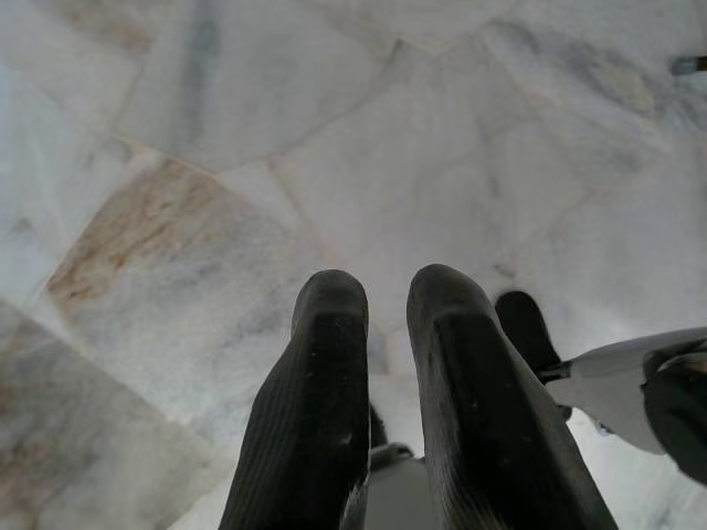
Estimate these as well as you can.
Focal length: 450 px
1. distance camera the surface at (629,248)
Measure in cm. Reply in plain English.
Around 66.9 centimetres.
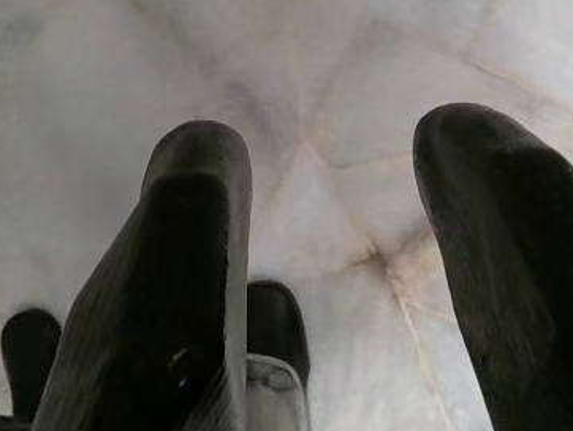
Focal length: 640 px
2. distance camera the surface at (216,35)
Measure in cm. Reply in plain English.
Around 64.0 centimetres.
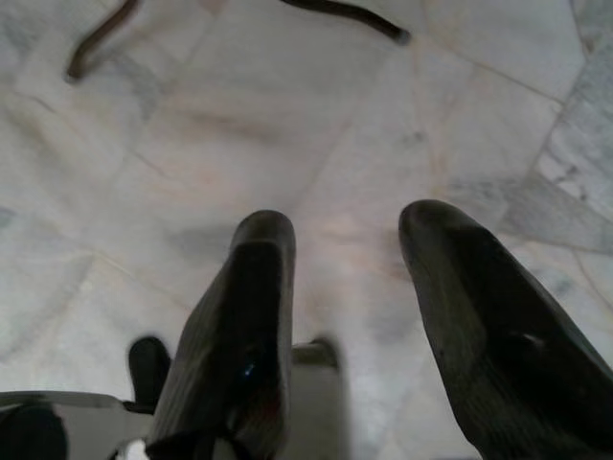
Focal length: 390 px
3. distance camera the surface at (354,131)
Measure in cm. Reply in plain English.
Around 67.8 centimetres.
